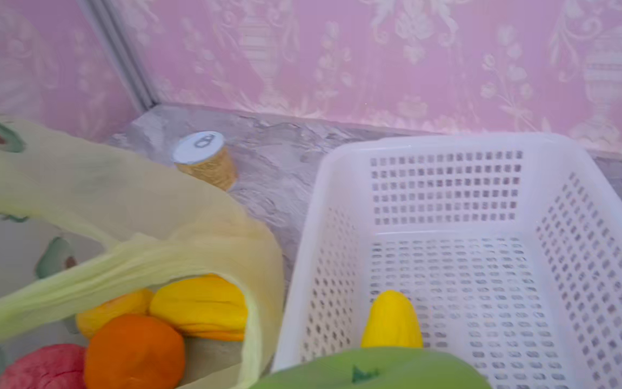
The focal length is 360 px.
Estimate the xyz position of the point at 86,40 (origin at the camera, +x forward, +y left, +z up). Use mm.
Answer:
(797, 414, 268)

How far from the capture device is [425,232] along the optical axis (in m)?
0.418

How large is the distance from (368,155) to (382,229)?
88mm

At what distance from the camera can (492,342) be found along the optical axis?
0.302 metres

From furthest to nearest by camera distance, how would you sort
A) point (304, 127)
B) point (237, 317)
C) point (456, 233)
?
point (304, 127)
point (456, 233)
point (237, 317)

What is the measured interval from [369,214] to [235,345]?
0.192m

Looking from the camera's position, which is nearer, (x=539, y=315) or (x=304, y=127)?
(x=539, y=315)

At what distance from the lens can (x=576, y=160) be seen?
0.322 meters

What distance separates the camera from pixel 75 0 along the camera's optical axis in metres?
0.774

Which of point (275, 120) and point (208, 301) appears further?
point (275, 120)

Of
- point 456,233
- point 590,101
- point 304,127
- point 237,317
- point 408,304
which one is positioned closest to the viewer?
point 408,304

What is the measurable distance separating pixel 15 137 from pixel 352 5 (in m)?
0.448

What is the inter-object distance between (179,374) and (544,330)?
33.7cm

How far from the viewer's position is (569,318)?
0.291 m

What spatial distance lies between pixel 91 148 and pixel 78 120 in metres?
0.566

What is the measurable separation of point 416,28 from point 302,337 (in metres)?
0.457

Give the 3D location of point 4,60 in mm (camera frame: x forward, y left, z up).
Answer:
(693, 479, 195)

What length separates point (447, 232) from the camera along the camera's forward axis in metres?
0.412

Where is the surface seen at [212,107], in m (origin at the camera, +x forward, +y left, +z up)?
(0.796, 0.189, 0.161)

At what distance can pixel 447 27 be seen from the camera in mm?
510

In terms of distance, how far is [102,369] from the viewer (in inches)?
12.26

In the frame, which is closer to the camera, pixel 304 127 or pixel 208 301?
pixel 208 301

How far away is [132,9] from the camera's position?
78.7 cm
